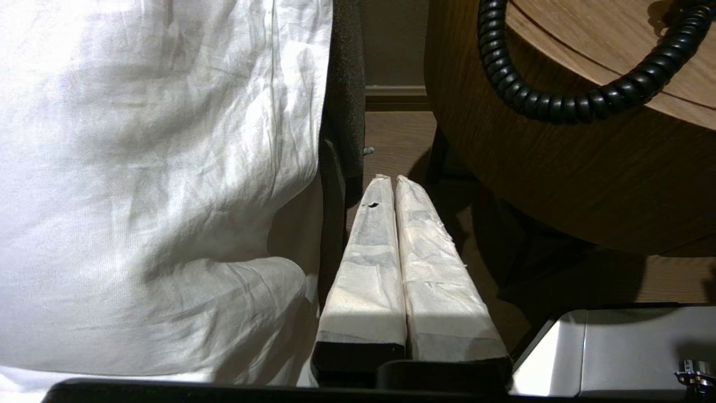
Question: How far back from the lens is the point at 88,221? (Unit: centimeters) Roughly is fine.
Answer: 14

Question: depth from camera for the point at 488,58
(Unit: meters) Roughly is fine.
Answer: 0.20

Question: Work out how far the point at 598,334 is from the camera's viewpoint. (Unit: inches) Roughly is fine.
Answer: 18

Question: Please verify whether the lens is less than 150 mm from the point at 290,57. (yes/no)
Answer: no

